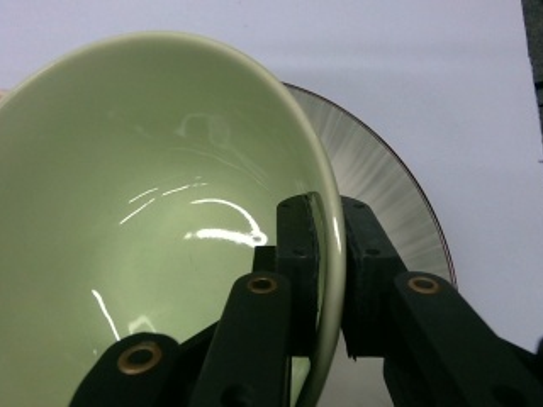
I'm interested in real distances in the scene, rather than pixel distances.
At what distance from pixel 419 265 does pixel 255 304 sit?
7.9cm

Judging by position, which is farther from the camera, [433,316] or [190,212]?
[190,212]

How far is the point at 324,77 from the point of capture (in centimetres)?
18.1

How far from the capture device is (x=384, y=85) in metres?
0.175

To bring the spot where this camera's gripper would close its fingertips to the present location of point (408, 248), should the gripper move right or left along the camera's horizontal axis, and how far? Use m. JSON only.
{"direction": "right", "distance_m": 0.034}

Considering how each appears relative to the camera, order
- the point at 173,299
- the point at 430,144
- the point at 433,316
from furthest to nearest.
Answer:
the point at 430,144 → the point at 173,299 → the point at 433,316

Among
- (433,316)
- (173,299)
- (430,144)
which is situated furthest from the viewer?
(430,144)

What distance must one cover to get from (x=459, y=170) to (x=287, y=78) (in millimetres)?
92

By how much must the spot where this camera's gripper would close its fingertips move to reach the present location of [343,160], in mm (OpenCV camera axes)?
(15, -26, 33)

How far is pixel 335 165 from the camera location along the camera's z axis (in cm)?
14.7

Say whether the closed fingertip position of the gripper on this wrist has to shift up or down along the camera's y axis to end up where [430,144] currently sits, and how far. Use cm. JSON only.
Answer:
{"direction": "up", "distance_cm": 3.5}

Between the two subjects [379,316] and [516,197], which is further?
[516,197]

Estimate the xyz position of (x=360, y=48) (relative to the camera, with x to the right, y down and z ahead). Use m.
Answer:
(0.045, -0.078, 0.184)

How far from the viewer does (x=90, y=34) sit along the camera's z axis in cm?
20.9

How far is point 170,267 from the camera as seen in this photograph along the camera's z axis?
0.139 m

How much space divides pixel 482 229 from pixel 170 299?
0.127m

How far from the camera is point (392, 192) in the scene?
0.430 ft

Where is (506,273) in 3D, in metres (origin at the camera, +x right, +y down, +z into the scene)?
(0.093, 0.028, 0.140)

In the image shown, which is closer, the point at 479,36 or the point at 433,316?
the point at 433,316

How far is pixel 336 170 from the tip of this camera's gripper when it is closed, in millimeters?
43

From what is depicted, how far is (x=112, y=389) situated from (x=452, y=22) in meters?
0.210

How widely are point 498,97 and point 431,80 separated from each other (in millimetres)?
31

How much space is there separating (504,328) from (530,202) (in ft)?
0.176

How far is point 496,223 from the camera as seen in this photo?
0.147 meters

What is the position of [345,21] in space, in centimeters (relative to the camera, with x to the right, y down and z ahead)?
(3.9, -9.5, 19.0)

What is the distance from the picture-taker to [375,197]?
0.137 metres

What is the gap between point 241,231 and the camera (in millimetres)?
135
